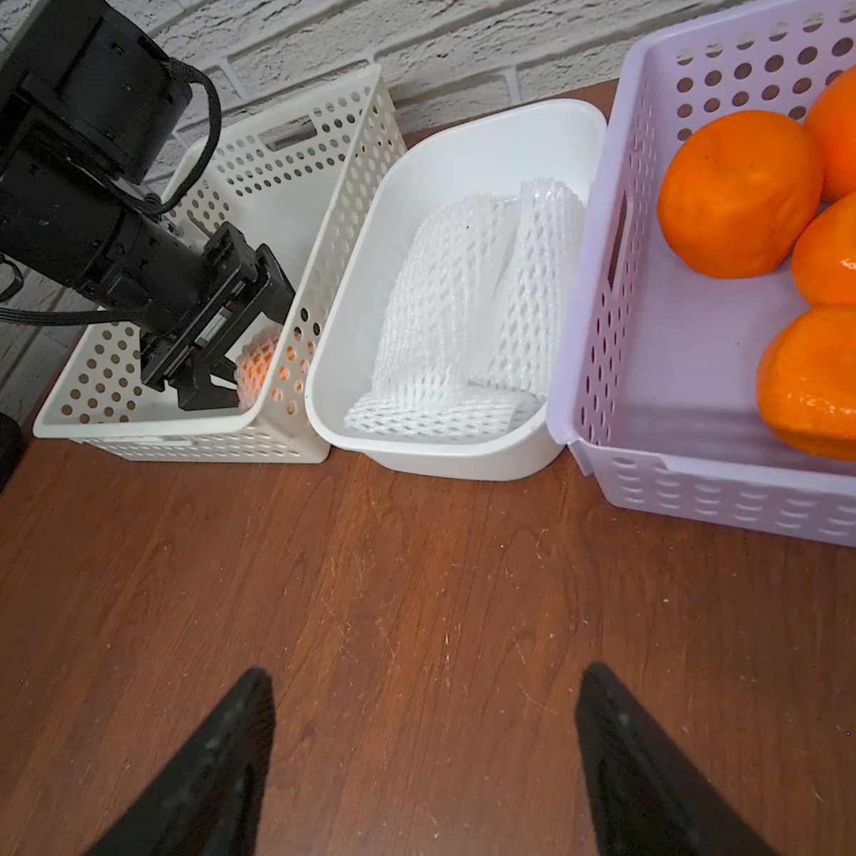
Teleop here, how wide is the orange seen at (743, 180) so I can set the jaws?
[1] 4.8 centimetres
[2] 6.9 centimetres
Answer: 2
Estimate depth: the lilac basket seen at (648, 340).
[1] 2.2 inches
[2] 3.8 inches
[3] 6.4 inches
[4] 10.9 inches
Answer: 4
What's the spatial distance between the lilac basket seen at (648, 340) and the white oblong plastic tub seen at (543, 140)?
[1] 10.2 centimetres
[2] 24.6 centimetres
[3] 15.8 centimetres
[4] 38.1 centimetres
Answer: 3
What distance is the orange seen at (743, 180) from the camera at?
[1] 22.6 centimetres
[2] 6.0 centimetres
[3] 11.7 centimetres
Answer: 1
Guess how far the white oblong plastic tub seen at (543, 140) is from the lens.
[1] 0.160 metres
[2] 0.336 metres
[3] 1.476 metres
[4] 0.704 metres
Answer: 2
